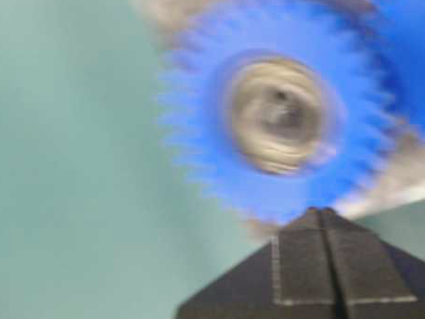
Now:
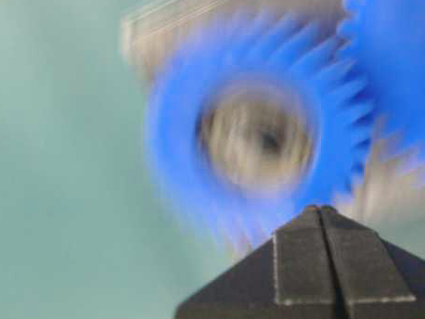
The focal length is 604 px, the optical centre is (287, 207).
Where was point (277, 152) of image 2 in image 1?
moved
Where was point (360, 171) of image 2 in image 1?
moved
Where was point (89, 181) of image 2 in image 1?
[137, 193]
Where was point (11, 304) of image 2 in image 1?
[53, 302]
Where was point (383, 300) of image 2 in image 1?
on the gripper
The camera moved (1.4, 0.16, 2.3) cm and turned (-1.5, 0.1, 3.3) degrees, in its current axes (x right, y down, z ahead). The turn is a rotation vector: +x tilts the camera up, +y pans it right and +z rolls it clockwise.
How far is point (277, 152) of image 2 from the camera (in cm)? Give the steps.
Same point in image 1: it moved, so can't triangulate
Depth ≈ 16.1 cm
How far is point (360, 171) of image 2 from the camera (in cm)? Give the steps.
Same point in image 1: it moved, so can't triangulate
Depth ≈ 16.0 cm
